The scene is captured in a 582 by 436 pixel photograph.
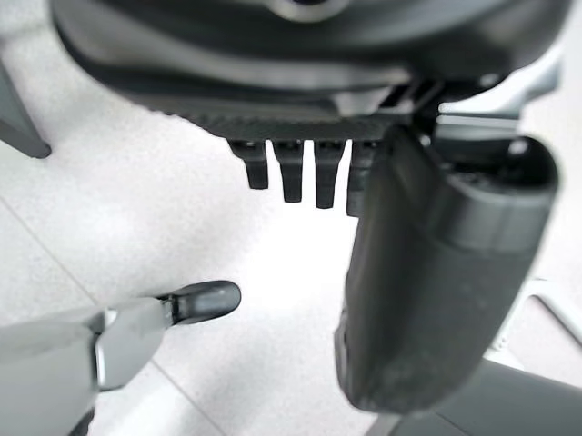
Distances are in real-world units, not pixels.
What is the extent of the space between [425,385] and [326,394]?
504 millimetres

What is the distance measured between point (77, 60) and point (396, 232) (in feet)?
0.240

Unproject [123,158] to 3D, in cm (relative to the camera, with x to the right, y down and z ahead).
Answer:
(-32.4, -11.9, 49.9)

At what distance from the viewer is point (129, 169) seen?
1.636ft

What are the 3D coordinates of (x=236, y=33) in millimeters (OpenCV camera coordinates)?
(-12, -33, 49)

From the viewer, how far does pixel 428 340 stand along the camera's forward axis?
0.062m

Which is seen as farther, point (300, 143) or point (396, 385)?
point (300, 143)

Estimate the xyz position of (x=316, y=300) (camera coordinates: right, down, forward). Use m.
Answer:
(0.024, 0.144, 0.527)

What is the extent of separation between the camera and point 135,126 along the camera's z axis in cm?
51.0

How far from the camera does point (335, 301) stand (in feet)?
1.744

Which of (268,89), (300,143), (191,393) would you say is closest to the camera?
(268,89)

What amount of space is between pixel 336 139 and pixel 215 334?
0.488m

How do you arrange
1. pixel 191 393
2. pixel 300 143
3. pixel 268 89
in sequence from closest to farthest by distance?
pixel 268 89 → pixel 300 143 → pixel 191 393

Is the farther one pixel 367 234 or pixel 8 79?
pixel 8 79

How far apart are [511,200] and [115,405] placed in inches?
23.65

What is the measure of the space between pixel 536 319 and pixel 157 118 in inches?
33.63

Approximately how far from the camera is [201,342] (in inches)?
19.02

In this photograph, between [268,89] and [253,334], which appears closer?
[268,89]

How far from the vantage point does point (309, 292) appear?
0.528 meters

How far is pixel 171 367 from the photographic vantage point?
468 millimetres

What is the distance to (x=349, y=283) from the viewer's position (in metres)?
0.076

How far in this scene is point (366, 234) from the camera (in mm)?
67

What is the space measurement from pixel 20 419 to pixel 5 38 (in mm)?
704
